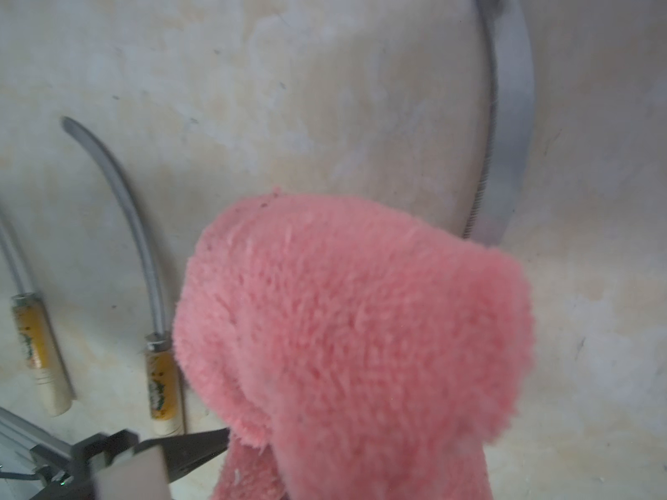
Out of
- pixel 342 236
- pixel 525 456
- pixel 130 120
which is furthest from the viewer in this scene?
pixel 130 120

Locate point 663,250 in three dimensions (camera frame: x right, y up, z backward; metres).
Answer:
(0.122, 0.000, -0.098)

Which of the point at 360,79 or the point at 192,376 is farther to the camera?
the point at 360,79

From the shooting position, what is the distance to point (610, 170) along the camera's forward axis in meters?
0.099

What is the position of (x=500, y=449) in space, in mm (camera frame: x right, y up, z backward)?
(92, -103, -145)

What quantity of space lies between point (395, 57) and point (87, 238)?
26.9 centimetres

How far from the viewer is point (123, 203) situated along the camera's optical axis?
0.207m

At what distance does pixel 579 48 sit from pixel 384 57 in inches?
2.66

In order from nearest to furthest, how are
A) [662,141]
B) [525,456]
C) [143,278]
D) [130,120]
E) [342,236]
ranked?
1. [342,236]
2. [662,141]
3. [525,456]
4. [130,120]
5. [143,278]

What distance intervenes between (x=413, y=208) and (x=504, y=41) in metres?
0.064

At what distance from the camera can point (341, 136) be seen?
136 mm

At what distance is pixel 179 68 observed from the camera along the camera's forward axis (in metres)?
0.164

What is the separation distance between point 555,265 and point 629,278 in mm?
25

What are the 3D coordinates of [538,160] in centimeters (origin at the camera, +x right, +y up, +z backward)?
(8.0, 3.2, -10.7)

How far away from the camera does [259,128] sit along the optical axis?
0.153 m

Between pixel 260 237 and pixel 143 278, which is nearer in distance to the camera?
pixel 260 237

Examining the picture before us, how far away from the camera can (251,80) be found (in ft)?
0.486

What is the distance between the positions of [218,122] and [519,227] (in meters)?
0.160

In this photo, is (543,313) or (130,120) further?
(130,120)

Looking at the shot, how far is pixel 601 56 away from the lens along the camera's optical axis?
0.093m

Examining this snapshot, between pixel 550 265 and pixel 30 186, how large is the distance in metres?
0.382

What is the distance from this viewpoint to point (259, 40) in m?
0.141

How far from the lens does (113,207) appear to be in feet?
0.720
